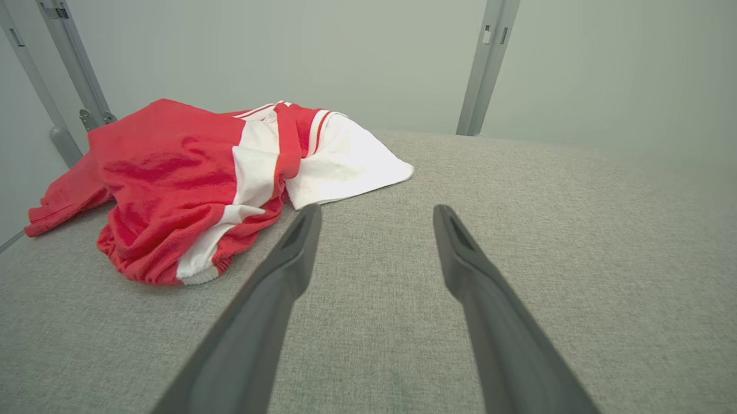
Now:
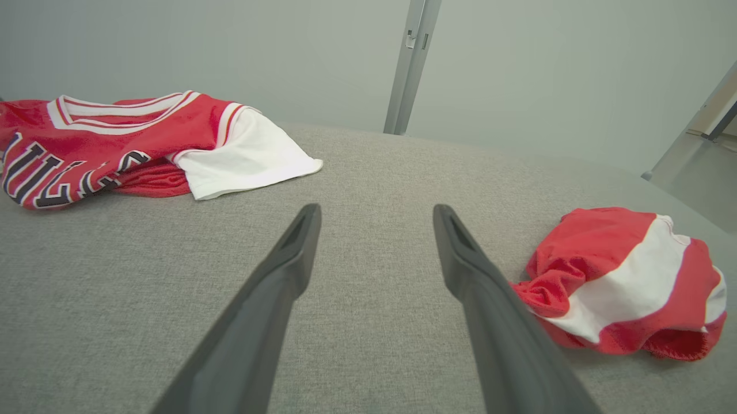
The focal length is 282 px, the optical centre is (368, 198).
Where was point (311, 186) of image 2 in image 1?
[405, 194]
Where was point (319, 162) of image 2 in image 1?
[410, 168]
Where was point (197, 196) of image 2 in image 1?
[296, 207]
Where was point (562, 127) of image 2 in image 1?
[664, 122]
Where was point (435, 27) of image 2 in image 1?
[515, 19]
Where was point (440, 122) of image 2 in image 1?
[519, 121]
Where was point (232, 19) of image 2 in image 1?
[308, 31]
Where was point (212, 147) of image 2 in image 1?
[304, 155]
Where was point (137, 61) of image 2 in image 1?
[222, 77]
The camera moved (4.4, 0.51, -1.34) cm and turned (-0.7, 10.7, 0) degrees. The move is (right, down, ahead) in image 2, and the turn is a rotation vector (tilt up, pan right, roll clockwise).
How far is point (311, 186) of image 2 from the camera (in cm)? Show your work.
Same point in image 1: (405, 194)
Lens distortion: small
With the camera's turn undone = (405, 194) rotated by (0.7, -10.7, 0) degrees = (352, 191)
Parallax in x = 352 - 311 = 41 px
Pixels from centre = 352 - 368 = -16 px
Depth = (focal length × move right - pixels from centre × move ahead) / parallax = (282 × 4.4 - (-16) × (-1.34)) / 41 = (1240.8 - 21.44) / 41 = 1219.36 / 41 = 29.7 cm
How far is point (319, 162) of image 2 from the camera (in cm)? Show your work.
Same point in image 1: (410, 168)
Lens distortion: small
With the camera's turn undone = (410, 168) rotated by (0.7, -10.7, 0) degrees = (357, 165)
Parallax in x = 357 - 319 = 38 px
Pixels from centre = 357 - 368 = -11 px
Depth = (focal length × move right - pixels from centre × move ahead) / parallax = (282 × 4.4 - (-11) × (-1.34)) / 38 = (1240.8 - 14.74) / 38 = 1226.06 / 38 = 32.3 cm
